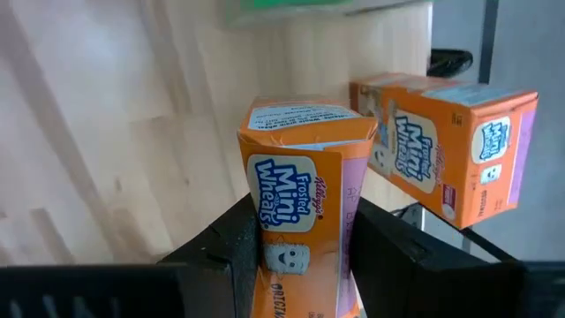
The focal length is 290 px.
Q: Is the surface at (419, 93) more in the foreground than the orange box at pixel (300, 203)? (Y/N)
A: N
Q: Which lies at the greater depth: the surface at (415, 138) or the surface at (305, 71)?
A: the surface at (305, 71)
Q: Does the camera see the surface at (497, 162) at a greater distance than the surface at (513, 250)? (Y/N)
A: N
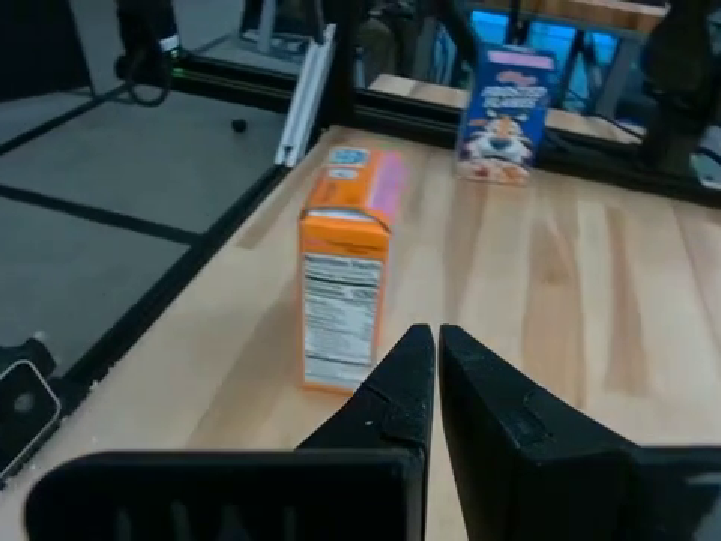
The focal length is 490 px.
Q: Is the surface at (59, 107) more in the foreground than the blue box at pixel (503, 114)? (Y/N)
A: N
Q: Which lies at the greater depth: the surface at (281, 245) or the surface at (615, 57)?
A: the surface at (615, 57)
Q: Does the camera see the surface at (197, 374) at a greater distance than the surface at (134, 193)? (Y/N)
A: N
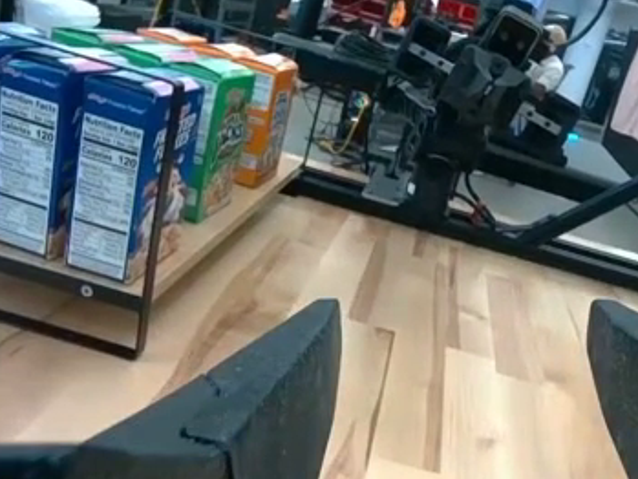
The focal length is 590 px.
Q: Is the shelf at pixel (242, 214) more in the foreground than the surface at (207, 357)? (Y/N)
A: N
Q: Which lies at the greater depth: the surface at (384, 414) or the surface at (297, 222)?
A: the surface at (297, 222)
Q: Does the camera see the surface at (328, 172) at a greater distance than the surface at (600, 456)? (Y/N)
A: Y
